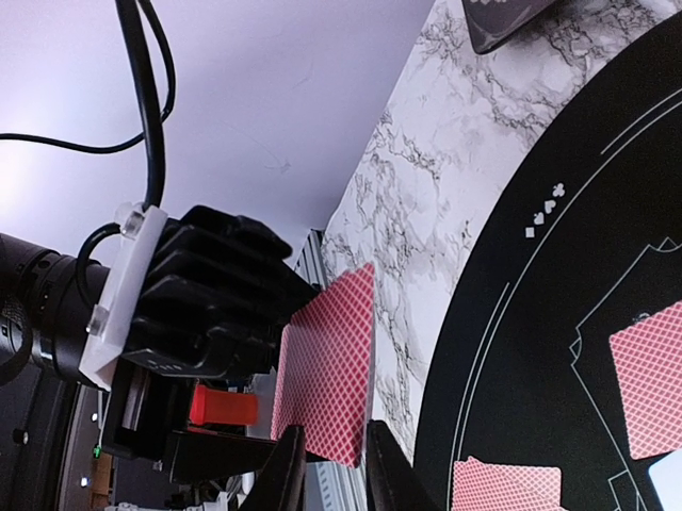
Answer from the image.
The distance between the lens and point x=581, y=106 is 0.176 m.
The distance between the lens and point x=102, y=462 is 3.584 m.
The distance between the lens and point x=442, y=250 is 0.293 m.
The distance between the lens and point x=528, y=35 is 0.223 m.
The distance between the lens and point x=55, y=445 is 3.172 m.
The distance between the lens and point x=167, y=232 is 0.079 m.
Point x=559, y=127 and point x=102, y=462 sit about 5.397 m from each other.
